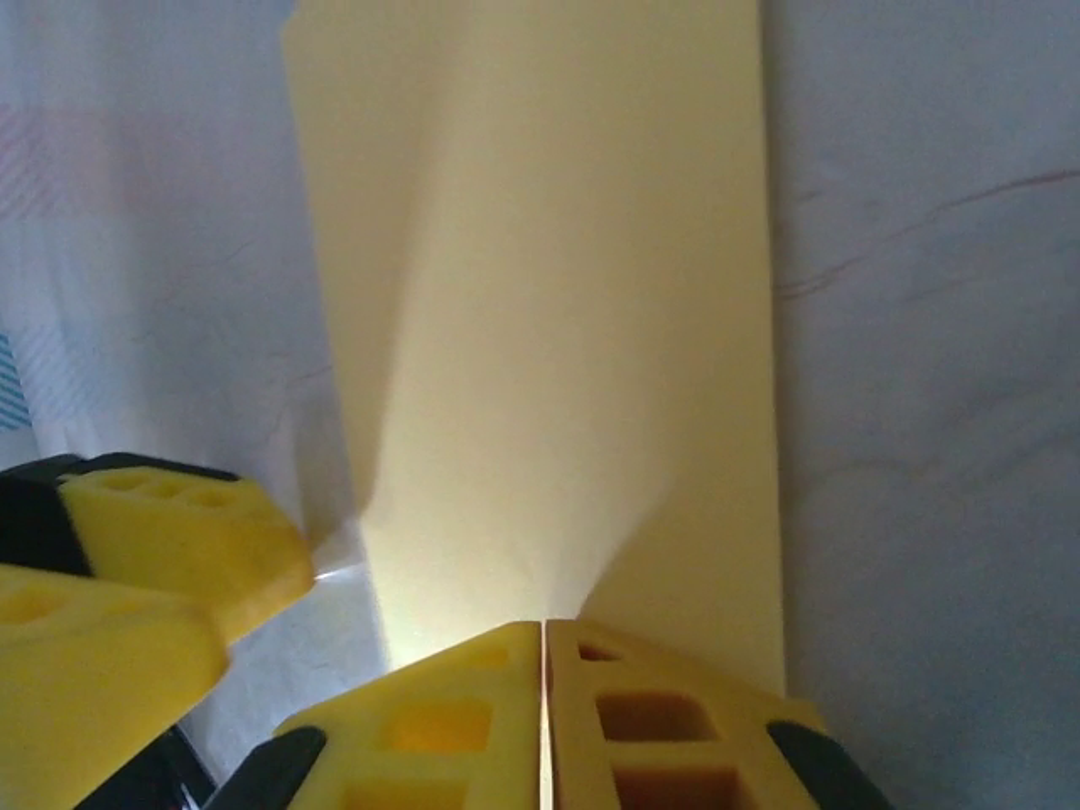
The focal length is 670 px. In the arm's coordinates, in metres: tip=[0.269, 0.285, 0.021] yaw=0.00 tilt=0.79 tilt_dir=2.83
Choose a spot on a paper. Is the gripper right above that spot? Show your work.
Paper: at (540, 304)
Going straight down, the gripper lands at: (588, 628)
Gap right in the image: about -0.006 m
Gap up in the image: about 0.048 m
Image right, in the arm's axes = (cos(yaw), sin(yaw)) = (cos(0.00), sin(0.00)) = (1.000, 0.000)
Image up, in the arm's axes = (-sin(yaw), cos(yaw)) = (0.000, 1.000)
Move = gap right * image right + gap up * image up = -0.006 * (1.000, 0.000) + 0.048 * (0.000, 1.000) = (-0.006, 0.048) m
Target = tip + move = (0.269, 0.285) + (-0.006, 0.048) = (0.263, 0.333) m
Distance to move = sqrt((-0.006)^2 + 0.048^2) = 0.048 m
Lined up (within 0.02 m)? 0.048 >= 0.02, so no
